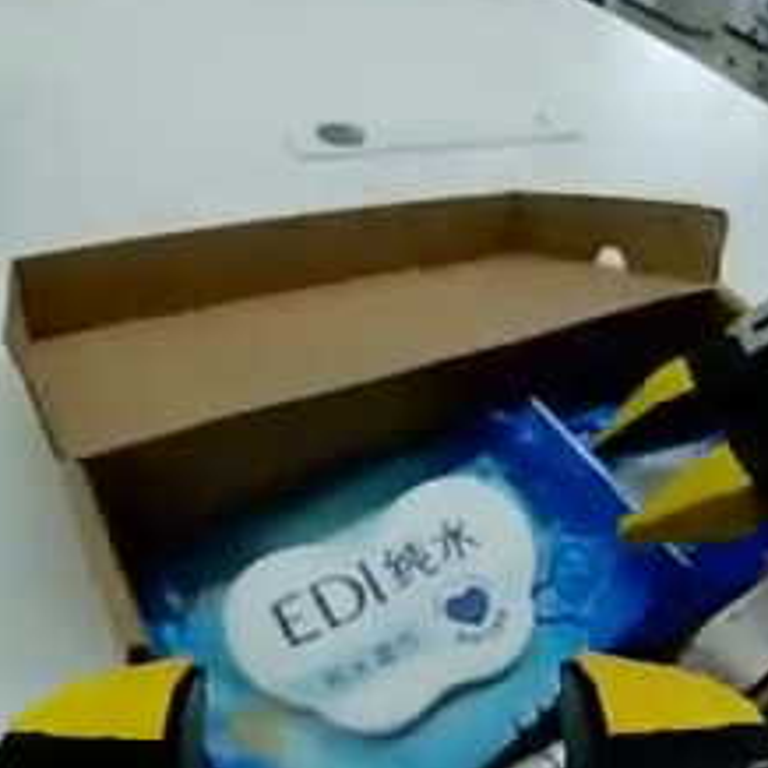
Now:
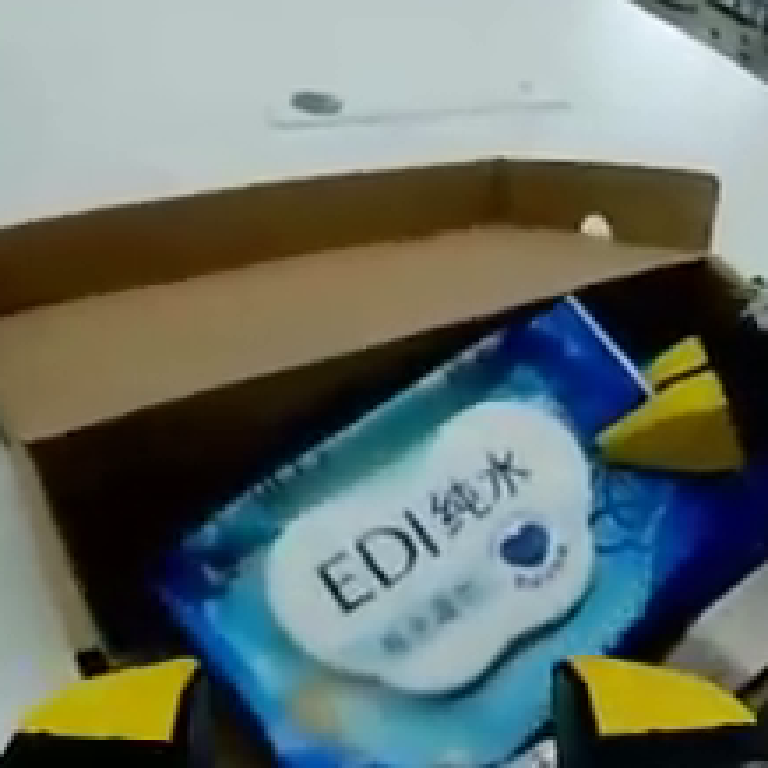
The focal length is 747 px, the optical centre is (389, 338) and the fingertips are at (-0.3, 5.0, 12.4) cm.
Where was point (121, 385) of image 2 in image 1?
[164, 406]
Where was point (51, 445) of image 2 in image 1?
[101, 461]
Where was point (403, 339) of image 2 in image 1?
[433, 365]
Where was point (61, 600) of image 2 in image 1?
[117, 604]
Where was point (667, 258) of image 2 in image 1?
[678, 289]
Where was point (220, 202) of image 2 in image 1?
[252, 232]
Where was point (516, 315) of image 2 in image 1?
[537, 343]
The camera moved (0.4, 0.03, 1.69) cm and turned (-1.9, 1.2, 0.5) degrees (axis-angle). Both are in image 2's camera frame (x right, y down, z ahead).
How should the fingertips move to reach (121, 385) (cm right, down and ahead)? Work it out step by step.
Same point in image 1: (164, 406)
Lens distortion: too large to triangulate
Depth: about 21.2 cm
Right of the camera: about -8.0 cm
Down from the camera: about 1.4 cm
From the fingertips = (right, down, depth) - fingertips = (-8.0, 1.4, 21.2) - (-0.3, 5.0, 12.4) = (-7.7, -3.6, 8.8) cm
Between the fingers? no
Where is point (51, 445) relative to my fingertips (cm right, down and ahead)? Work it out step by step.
Same point in image 1: (101, 461)
Lens distortion: too large to triangulate
Depth: about 18.2 cm
Right of the camera: about -9.0 cm
Down from the camera: about 2.8 cm
From the fingertips = (right, down, depth) - fingertips = (-9.0, 2.8, 18.2) - (-0.3, 5.0, 12.4) = (-8.7, -2.2, 5.8) cm
Between the fingers? no
